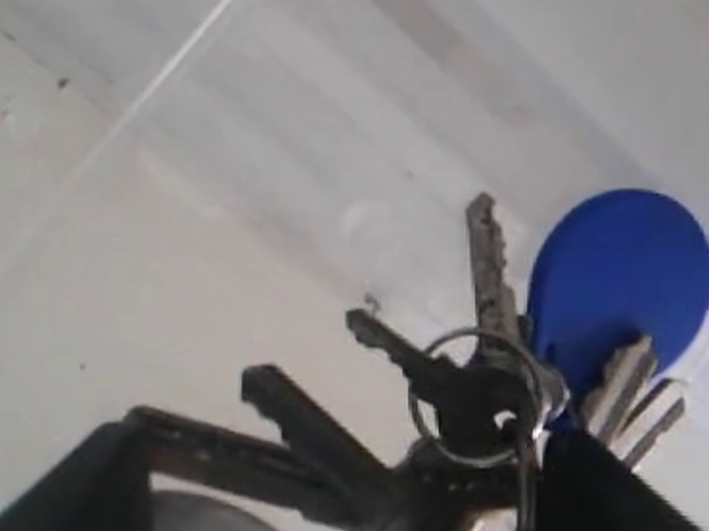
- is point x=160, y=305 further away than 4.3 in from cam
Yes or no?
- yes
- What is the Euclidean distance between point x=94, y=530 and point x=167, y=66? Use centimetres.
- 19.3 cm
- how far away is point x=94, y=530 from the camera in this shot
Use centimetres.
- 9.3 cm
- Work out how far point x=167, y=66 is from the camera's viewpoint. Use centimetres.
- 26.5 cm
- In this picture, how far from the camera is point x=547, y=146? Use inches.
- 12.6 in
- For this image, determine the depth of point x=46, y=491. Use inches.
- 3.8 in
